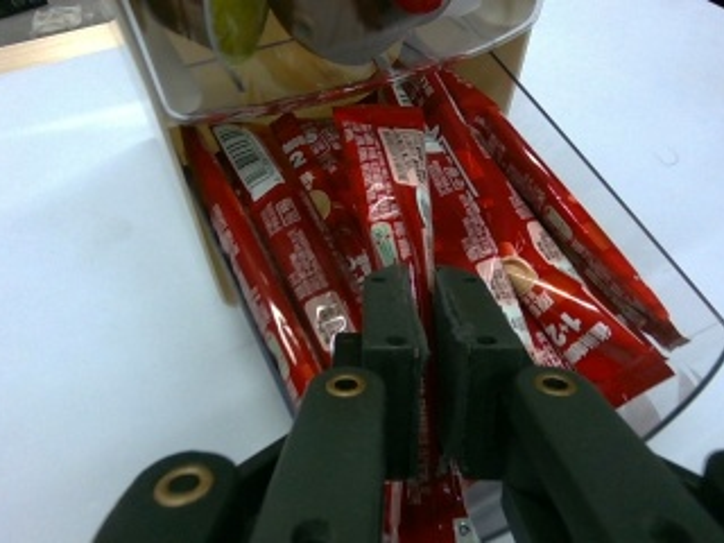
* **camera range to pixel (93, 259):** 23.4 cm
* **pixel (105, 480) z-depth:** 17.3 cm
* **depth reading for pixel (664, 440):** 17.8 cm
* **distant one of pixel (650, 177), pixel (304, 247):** pixel (650, 177)
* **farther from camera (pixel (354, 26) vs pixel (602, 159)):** pixel (602, 159)
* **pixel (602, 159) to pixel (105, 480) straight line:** 28.3 cm
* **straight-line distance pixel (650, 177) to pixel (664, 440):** 15.2 cm
